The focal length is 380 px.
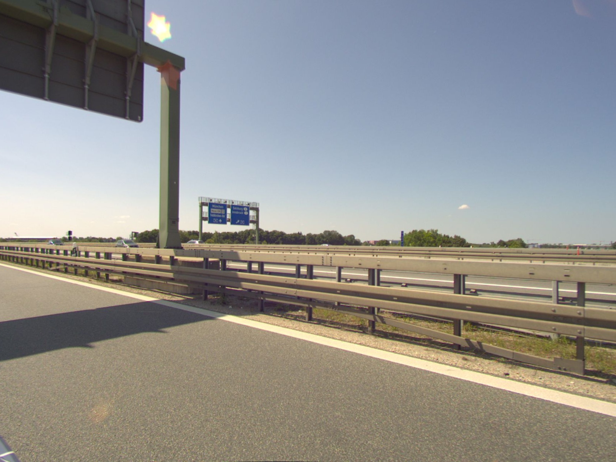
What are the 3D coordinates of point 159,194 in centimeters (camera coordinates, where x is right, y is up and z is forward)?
(-479, 113, 1194)

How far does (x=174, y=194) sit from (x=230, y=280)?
5.17 m

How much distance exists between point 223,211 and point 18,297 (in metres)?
70.6

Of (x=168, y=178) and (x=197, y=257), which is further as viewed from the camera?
(x=168, y=178)

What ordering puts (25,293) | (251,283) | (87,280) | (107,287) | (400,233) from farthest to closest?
(400,233) > (87,280) > (107,287) > (25,293) > (251,283)

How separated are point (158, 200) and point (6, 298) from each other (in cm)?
476

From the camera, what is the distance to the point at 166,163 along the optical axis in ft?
38.8

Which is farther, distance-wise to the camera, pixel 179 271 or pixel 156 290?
pixel 156 290

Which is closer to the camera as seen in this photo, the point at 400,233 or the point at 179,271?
the point at 179,271

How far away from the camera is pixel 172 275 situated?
373 inches

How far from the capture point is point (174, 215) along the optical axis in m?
11.9

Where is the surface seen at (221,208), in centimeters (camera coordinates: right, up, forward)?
(-1836, 448, 7812)

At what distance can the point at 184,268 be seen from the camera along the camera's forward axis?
29.7 feet

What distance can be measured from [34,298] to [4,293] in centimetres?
211

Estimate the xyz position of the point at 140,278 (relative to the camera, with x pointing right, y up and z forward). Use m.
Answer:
(-5.18, -1.42, 11.37)

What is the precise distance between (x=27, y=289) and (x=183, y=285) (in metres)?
5.15

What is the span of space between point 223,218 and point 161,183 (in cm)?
6796

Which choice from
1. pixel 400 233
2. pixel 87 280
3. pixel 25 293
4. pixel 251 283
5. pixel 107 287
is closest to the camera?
pixel 251 283

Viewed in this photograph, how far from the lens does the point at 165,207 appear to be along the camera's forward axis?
11.7 m

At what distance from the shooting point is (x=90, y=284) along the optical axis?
12.0m

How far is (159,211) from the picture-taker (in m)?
11.9

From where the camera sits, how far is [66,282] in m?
12.6

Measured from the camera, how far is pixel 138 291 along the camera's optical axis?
10868mm
